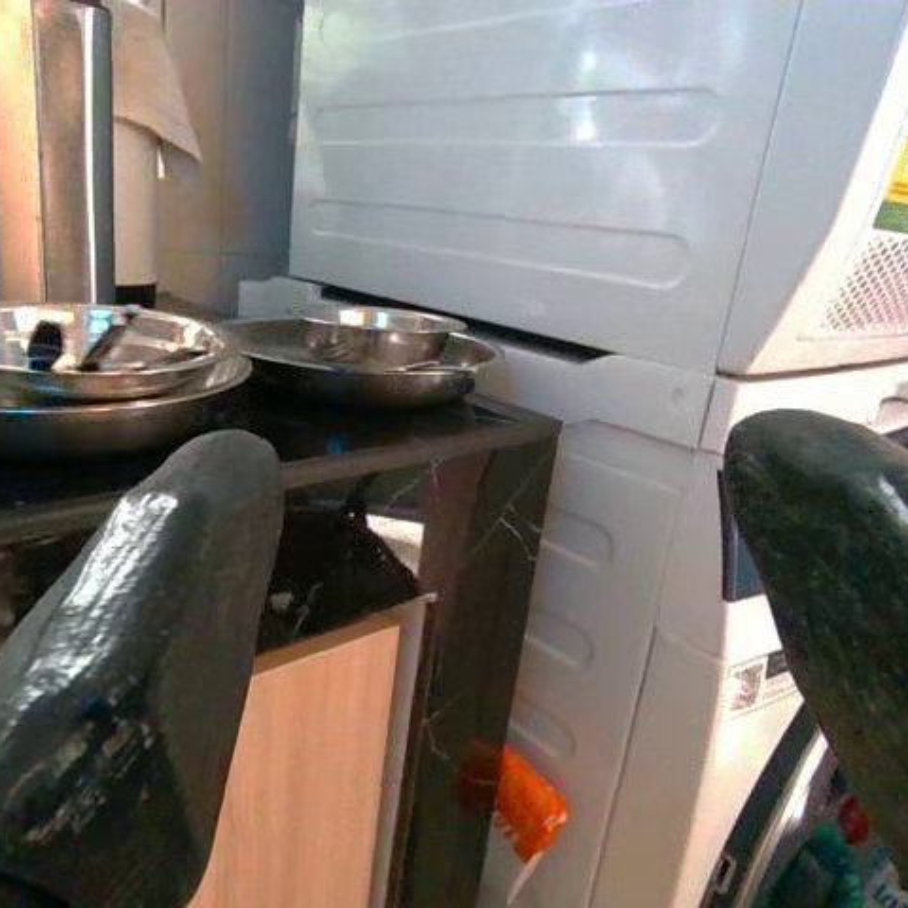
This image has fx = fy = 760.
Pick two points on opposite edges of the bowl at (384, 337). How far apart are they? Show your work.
Real size ≈ 9.9 cm
Edge pixels: (306, 330), (445, 343)
Size in pixels = √((445 - 306)² + (343 - 330)²) = 140 px
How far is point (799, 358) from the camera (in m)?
0.434
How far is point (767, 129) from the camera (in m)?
0.400
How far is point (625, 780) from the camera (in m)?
0.510
